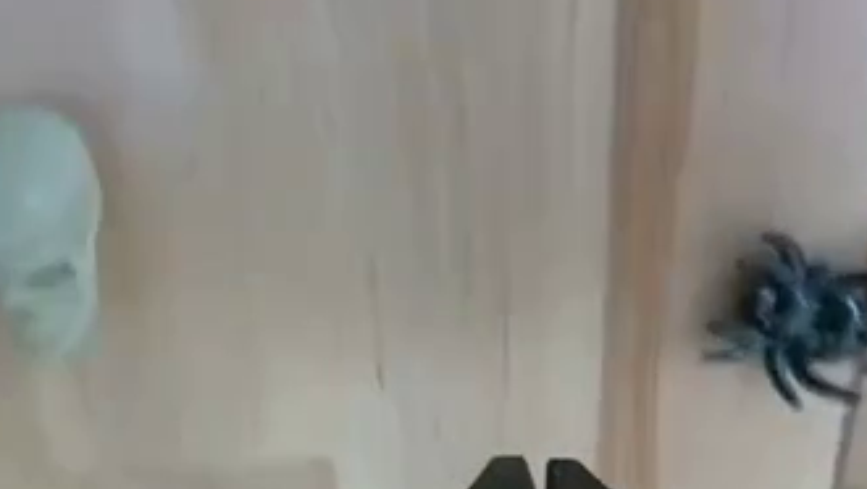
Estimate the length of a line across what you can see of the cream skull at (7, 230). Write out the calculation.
Real size ≈ 2.5 cm
Opposite edges: (7, 109), (7, 311)
Apparent size = 311 − 109 = 202 px
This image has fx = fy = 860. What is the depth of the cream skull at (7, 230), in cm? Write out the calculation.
Depth = focal length × real size / apparent size = 860 × 2.5 / 202 = 10.6 cm
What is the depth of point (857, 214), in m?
0.133
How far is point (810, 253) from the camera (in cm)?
13.5
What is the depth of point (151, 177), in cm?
11.7
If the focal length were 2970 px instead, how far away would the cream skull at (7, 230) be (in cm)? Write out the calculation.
Depth = focal length × real size / apparent size = 2970 × 2.5 / 202 = 36.8 cm
